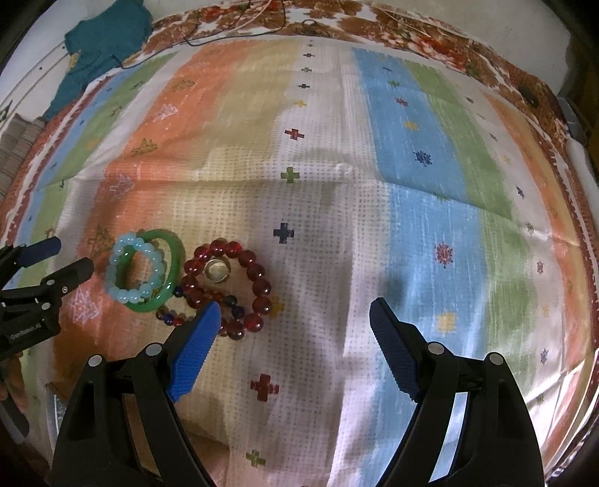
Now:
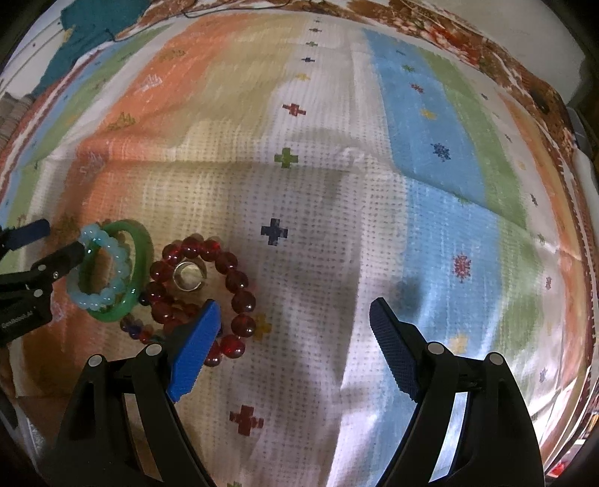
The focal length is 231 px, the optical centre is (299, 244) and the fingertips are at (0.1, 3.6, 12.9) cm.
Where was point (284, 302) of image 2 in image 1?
[294, 286]
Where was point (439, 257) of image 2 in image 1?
[421, 246]
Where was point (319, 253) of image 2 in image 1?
[319, 247]
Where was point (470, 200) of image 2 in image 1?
[448, 197]
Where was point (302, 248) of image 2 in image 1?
[306, 244]
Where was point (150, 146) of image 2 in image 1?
[176, 168]
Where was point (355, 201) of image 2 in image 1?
[346, 206]
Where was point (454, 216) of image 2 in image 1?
[434, 212]
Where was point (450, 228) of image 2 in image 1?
[430, 222]
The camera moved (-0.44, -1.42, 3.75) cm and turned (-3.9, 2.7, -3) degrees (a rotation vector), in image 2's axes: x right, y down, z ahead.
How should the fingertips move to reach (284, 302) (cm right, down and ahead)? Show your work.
Match in image 1: (294, 286)
Lens distortion: small
Without the rotation = (294, 286) rotated by (3.9, -2.7, 3) degrees = (281, 269)
Parallax in y = 269 - 302 = -33 px
Pixels from centre = 269 - 244 = 25 px
Depth = (focal length * move down - pixels from centre * move ahead) / parallax = (231 * (-1.42) - 25 * 3.75) / (-33) = (-328.02 - 93.75) / (-33) = -421.77 / (-33) = 12.8 cm
Right of the camera = (x - centre x) * depth / focal length = (284 - 299) * 12.8 / 231 = -0.8 cm
Down from the camera = (y - centre y) * depth / focal length = (302 - 244) * 12.8 / 231 = 3.2 cm
Offset = (right, down, depth) - fingertips = (-0.8, 3.2, 12.8) - (0.1, 3.6, 12.9) = (-0.9, -0.4, -0.1) cm
Would closing now pinch that exact spot? yes
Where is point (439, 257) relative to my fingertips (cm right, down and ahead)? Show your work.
Match in image 1: (421, 246)
Lens distortion: too large to triangulate
Depth ≈ 14.1 cm
Right of the camera ≈ 9.9 cm
Down from the camera ≈ 0.9 cm
Offset = (right, down, depth) - fingertips = (9.9, 0.9, 14.1) - (0.1, 3.6, 12.9) = (9.8, -2.7, 1.2) cm
Would closing now pinch that exact spot? no
